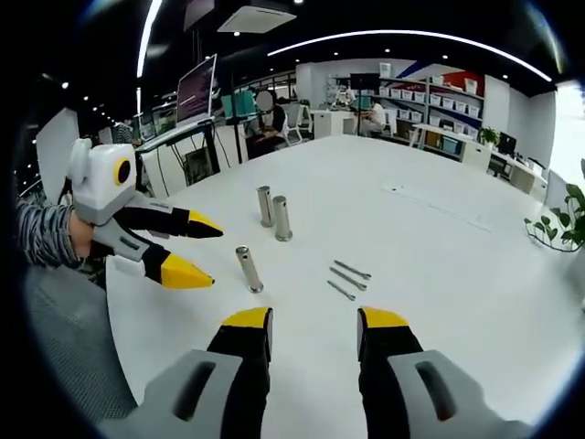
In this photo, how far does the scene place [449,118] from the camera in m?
3.06

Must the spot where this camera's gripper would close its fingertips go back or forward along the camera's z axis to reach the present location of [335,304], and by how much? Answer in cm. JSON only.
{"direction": "forward", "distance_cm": 7.0}

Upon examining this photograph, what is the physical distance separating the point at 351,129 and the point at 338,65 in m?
2.70

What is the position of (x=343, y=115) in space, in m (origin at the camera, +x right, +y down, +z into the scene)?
(0.725, -2.022, 3.172)

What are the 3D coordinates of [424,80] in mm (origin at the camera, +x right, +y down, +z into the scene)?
(3054, -3657, 3155)

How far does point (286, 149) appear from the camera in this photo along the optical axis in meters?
0.74

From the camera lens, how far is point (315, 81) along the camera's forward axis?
4682mm

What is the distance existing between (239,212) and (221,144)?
1801 mm

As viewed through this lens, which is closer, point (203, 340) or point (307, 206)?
point (203, 340)

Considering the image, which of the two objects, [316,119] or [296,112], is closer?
[296,112]

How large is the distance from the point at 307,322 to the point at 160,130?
3130 mm

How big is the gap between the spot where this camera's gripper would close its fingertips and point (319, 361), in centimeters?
6.7

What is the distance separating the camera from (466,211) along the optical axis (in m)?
0.33

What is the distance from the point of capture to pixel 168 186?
1.59m

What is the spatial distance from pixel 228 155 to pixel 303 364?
211.0cm

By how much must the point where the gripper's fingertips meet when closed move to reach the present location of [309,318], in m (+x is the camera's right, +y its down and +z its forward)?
(0.001, 0.036, 0.057)

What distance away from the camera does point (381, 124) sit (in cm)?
344.9

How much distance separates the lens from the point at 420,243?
26.3 cm

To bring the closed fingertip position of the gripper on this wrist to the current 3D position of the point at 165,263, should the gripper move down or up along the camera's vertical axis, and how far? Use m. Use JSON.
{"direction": "up", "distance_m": 0.029}

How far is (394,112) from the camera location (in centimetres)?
355.0

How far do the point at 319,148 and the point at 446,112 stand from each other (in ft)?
15.19

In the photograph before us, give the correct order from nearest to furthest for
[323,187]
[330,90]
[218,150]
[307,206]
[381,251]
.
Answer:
[381,251]
[307,206]
[323,187]
[218,150]
[330,90]

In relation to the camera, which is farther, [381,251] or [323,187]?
[323,187]

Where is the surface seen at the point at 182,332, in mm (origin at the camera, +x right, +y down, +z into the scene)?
(-136, 121, 159)

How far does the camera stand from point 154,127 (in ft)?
9.43

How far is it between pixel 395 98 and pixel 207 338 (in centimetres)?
547.8

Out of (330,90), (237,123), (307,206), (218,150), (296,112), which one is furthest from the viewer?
(330,90)
